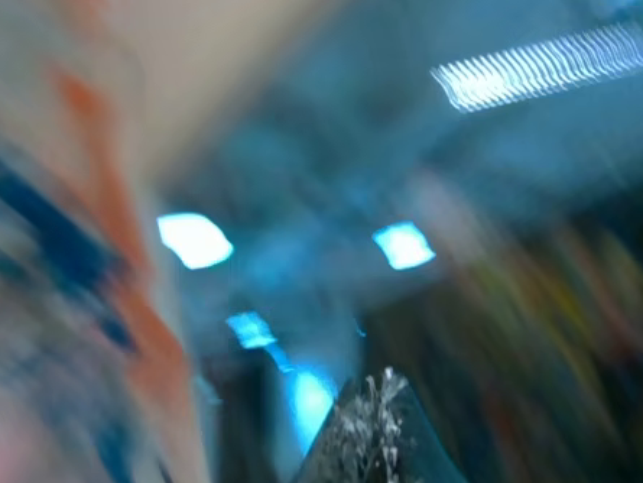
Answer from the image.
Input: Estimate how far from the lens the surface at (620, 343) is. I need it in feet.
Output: 4.8 ft
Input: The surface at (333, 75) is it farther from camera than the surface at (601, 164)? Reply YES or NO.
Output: NO
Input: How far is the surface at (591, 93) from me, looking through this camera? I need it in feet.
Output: 3.9 ft
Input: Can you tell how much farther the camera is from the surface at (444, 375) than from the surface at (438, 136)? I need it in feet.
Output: 0.9 ft
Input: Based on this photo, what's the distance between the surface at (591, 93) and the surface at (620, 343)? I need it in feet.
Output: 2.7 ft
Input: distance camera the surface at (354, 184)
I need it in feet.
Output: 4.7 ft
